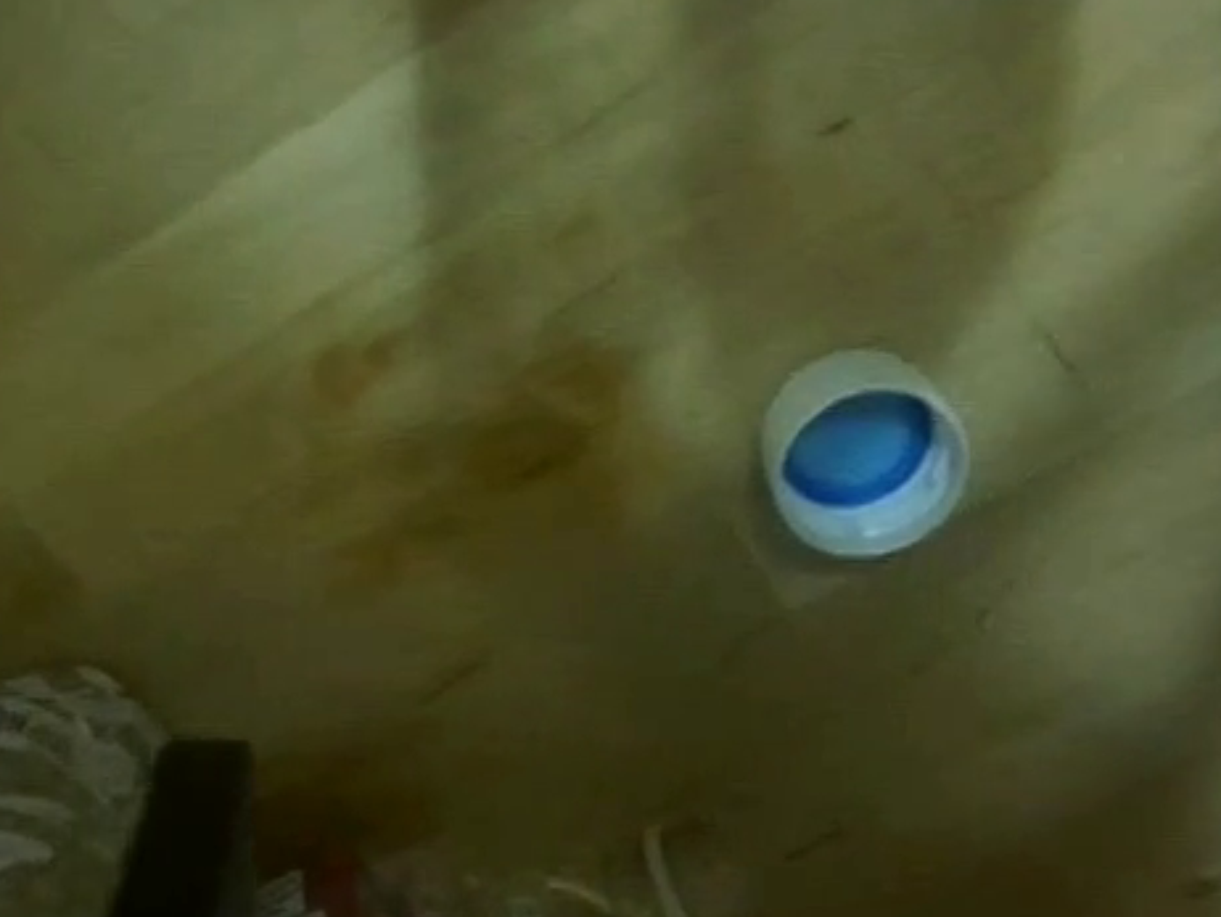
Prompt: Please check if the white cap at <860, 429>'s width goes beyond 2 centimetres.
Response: Yes

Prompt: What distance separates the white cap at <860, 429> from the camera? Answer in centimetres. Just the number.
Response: 31.1

